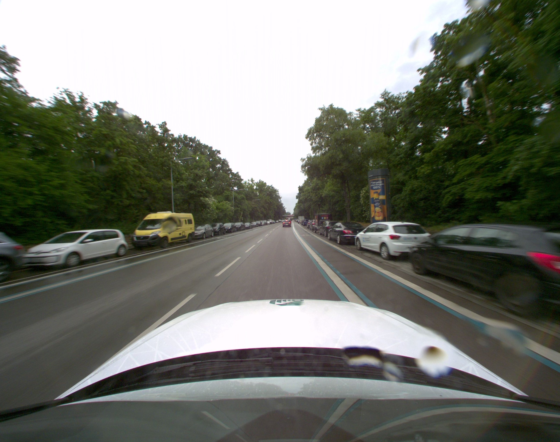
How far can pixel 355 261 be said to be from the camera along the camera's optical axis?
768 centimetres

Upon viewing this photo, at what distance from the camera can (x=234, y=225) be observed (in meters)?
32.0

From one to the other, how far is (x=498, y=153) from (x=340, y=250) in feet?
34.9

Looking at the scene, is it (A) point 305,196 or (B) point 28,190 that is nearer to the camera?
(B) point 28,190

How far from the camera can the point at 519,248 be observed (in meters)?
3.38

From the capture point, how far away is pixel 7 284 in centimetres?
595

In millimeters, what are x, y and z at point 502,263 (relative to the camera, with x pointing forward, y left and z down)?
(3562, -3710, 736)

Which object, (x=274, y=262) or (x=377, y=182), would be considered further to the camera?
(x=377, y=182)

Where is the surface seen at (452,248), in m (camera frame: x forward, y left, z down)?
(4.62, -3.71, 0.62)

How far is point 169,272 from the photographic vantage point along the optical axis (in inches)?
264

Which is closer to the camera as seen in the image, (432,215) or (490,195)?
(490,195)

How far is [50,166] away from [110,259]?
609 cm

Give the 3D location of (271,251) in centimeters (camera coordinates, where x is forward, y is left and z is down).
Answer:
(1034, 63, 153)

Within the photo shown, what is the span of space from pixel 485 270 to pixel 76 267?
13153 millimetres

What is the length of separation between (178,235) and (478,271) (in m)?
17.0

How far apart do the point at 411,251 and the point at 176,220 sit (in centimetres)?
1552

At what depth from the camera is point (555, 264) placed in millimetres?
2950

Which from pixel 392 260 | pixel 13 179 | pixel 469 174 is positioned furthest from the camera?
pixel 469 174

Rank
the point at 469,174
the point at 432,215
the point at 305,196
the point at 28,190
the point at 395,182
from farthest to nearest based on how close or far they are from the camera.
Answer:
1. the point at 305,196
2. the point at 395,182
3. the point at 432,215
4. the point at 469,174
5. the point at 28,190

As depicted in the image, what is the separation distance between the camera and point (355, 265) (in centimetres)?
694

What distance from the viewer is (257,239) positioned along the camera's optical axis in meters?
17.7

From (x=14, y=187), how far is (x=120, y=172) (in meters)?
5.52

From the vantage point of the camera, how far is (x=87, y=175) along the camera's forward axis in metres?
13.6
